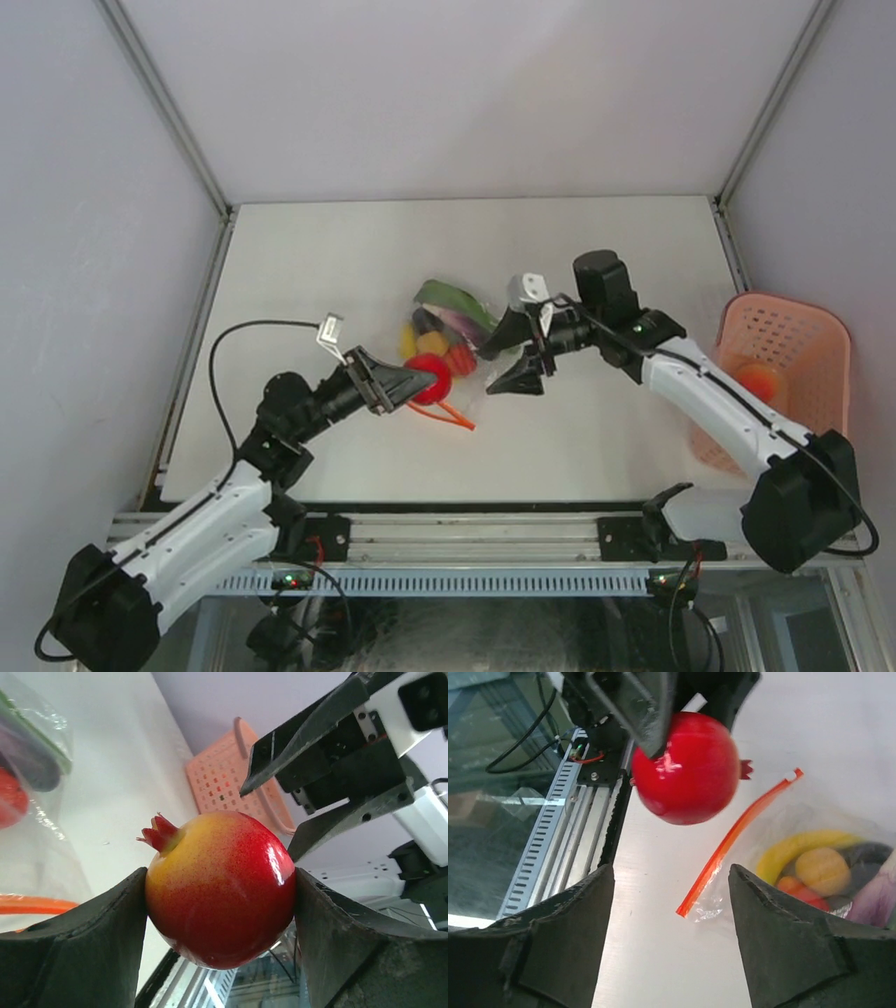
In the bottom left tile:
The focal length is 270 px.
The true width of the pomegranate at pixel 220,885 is 67 millimeters.
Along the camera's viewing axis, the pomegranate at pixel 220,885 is 107 millimeters out.
